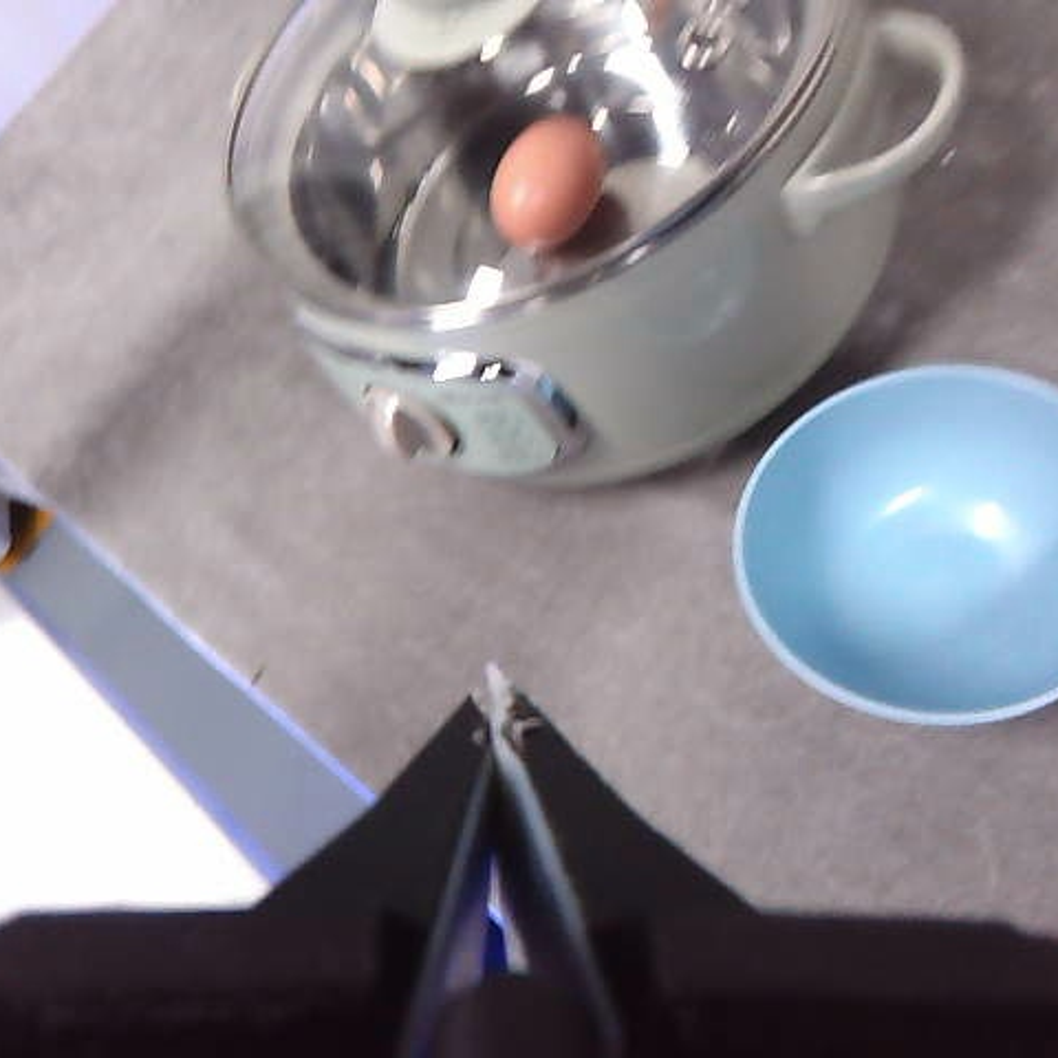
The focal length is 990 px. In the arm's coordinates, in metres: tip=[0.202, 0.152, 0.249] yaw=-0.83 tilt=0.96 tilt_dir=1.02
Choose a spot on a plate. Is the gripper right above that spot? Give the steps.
Plate: pixel (948, 541)
Spot straight below the gripper: (756, 956)
Offset right in the image ≈ 0.085 m
Offset up in the image ≈ 0.130 m
Image right, in the arm's axes = (cos(yaw), sin(yaw)) = (cos(-0.83), sin(-0.83)) = (0.675, -0.738)
Image up, in the arm's axes = (-sin(yaw), cos(yaw)) = (0.738, 0.675)
Move = offset right * image right + offset up * image up = 0.085 * (0.675, -0.738) + 0.130 * (0.738, 0.675) = (0.153, 0.025) m
New position = tip + move = (0.202, 0.152) + (0.153, 0.025) = (0.355, 0.177) m
Length of the move = sqrt(0.153^2 + 0.025^2) = 0.155 m
Lined up (within 0.02 m)? 0.155 >= 0.02, so no
